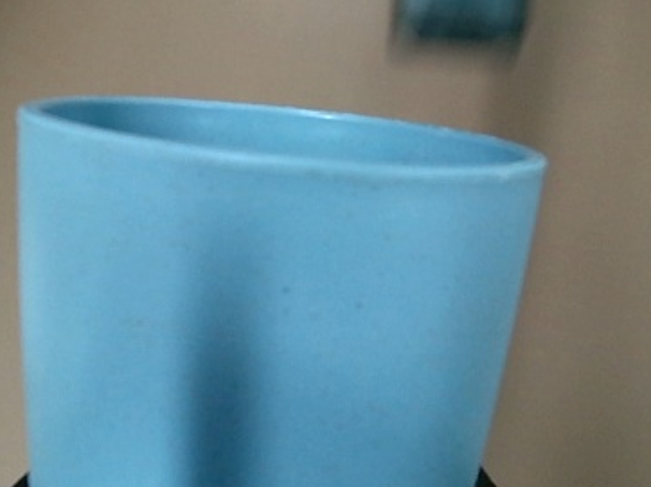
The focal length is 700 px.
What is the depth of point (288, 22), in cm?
56.1
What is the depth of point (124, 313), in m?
0.084
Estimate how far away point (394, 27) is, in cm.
56.0
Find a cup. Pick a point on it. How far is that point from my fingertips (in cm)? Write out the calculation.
Where the fingertips would meet: at (267, 438), depth ~ 16.4 cm
Cup: at (272, 349), depth ~ 8.4 cm
Ahead = object depth - fingertip depth = 8.4 - 16.4 = -8.0 cm
Right of the fingertips ~ 0.6 cm
Down from the fingertips ~ -4.1 cm
Distance = sqrt(ahead**2 + right**2 + down**2) = sqrt((-8.0)**2 + 0.6**2 + (-4.1)**2) = 9.0 cm
